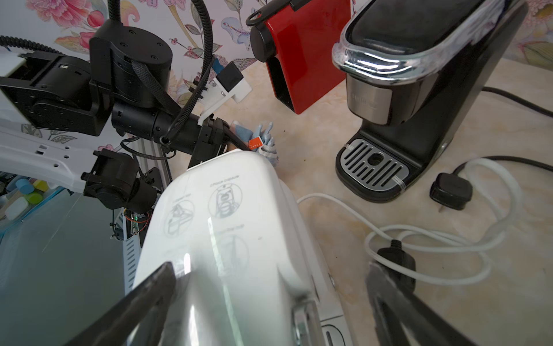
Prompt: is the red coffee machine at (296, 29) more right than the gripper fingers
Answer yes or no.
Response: Yes

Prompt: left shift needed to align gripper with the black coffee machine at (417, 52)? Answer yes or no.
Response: No

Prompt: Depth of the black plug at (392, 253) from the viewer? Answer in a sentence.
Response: The distance between the lens and the black plug at (392, 253) is 9.8 inches.

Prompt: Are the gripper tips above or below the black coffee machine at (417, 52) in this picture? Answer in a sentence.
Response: The gripper tips appear below the black coffee machine at (417, 52) in the picture.

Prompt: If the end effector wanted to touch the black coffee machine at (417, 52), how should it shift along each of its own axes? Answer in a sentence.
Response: Using the gripper's own axes, the move from the fingertips to the black coffee machine at (417, 52) is 4.3 inches to the right, 3.7 inches up and 4.0 inches forward.

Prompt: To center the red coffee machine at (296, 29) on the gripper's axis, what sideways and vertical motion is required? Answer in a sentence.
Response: To line the gripper up with the red coffee machine at (296, 29) in its own frame, it should move 1.8 inches to the right and 5.5 inches up.

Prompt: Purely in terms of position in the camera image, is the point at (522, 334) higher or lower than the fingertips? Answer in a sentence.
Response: In the camera image, the point at (522, 334) appears lower than the fingertips.

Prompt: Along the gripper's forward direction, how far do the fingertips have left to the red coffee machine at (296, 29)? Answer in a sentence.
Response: Depth-wise, along the approach, the red coffee machine at (296, 29) lies in front of the fingers by 14.4 inches.

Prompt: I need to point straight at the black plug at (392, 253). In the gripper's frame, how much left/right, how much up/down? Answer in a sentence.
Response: The sideways and vertical offset from the gripper's axis to the black plug at (392, 253) is 6.2 inches to the right and 4.6 inches down.

